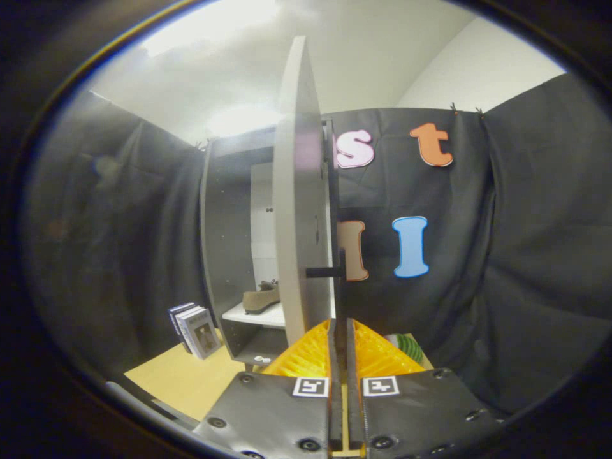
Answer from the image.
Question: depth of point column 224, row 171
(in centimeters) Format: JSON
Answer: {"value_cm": 65.6}

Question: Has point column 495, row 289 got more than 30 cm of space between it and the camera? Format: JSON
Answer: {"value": true}

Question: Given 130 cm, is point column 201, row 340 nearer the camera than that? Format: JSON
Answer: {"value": true}

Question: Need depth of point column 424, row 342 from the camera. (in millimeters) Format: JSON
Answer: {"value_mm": 817}

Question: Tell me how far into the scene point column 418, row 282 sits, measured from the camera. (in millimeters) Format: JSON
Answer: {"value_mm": 819}

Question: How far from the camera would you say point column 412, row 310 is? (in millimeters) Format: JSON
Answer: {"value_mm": 835}

